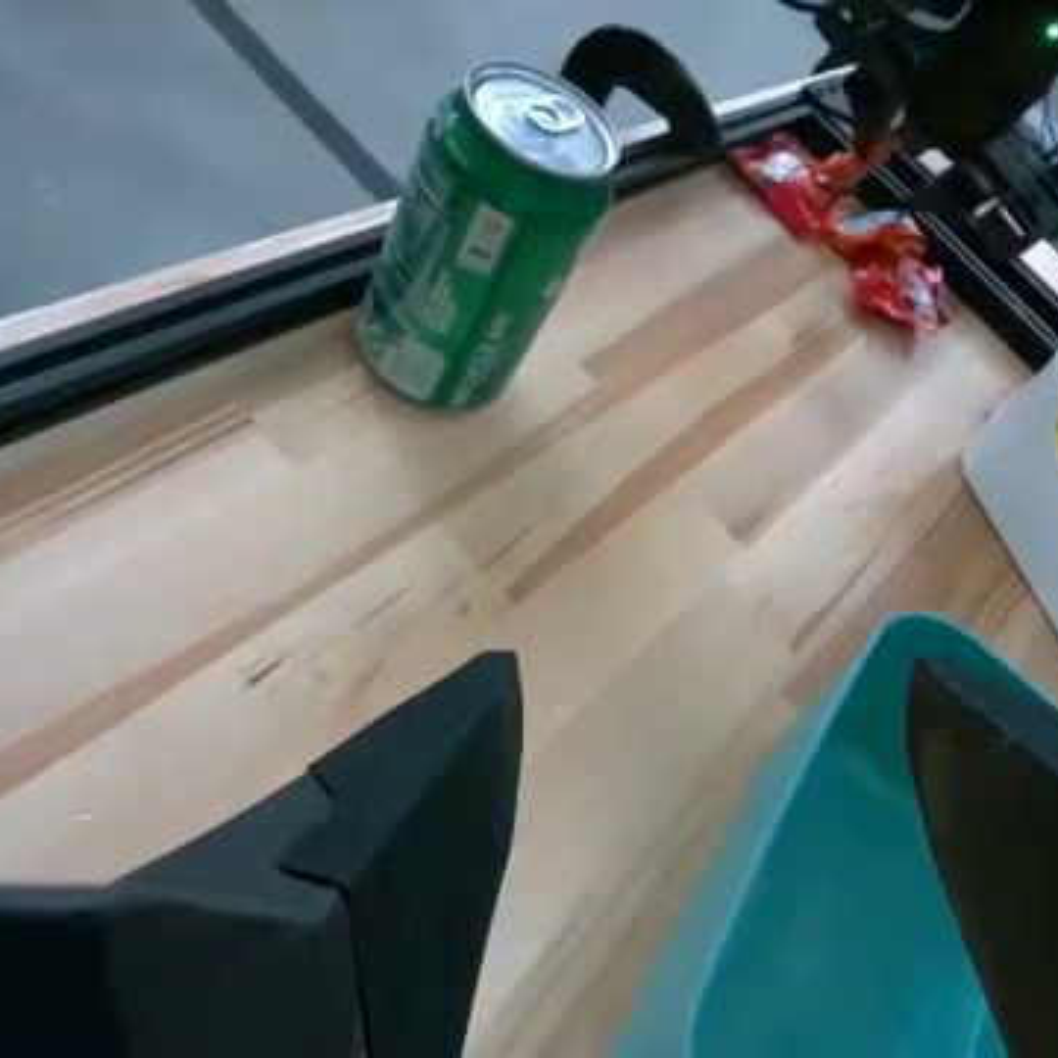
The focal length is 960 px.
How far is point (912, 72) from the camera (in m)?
0.519
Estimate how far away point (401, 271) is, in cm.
33.7
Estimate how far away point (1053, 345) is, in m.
0.647
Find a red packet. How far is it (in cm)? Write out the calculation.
Pixel: (771, 163)
Edge pixels: (761, 146), (825, 226)
Apparent size = √((825 - 761)² + (226 - 146)²) = 102 px
Actual size ≈ 6.9 cm
Distance = focal length × actual size / apparent size = 960 × 6.9 / 102 = 64.9 cm
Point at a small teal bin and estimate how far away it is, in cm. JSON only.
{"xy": [812, 959], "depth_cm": 33.0}
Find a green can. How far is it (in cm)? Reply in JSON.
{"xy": [504, 201], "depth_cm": 30.0}
